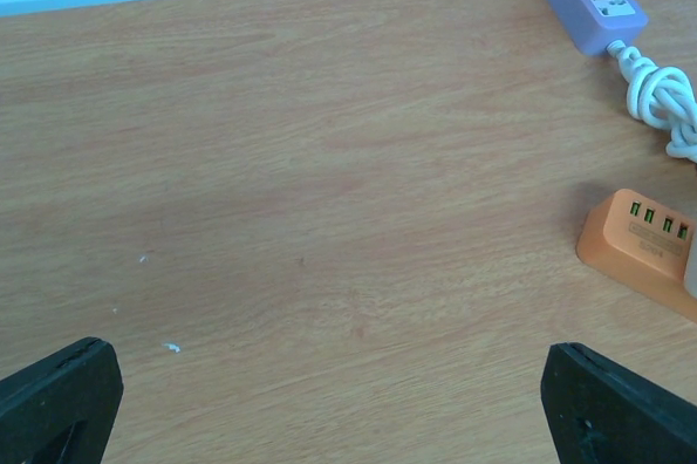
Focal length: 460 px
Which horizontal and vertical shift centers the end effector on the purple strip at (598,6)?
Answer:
Right by 22.8 cm and up by 5.4 cm.
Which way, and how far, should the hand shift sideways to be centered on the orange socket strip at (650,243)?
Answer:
Right by 19.9 cm.
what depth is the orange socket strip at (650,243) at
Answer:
28.6 cm.
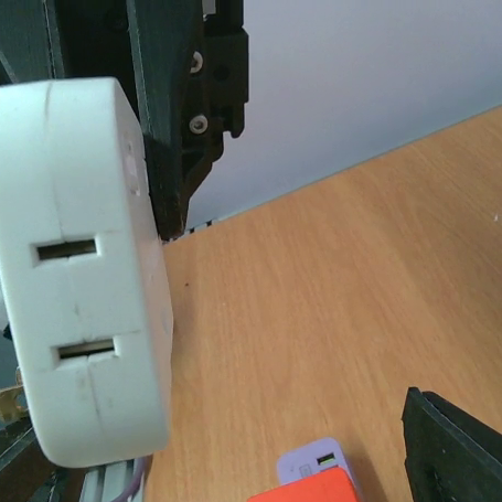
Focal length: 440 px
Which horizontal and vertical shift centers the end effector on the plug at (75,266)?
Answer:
Left by 2.1 cm and up by 4.9 cm.
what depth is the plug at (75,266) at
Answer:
5.2 cm.
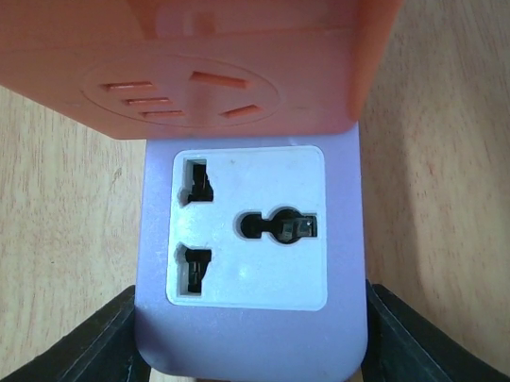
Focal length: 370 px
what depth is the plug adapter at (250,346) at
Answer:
7.4 cm.
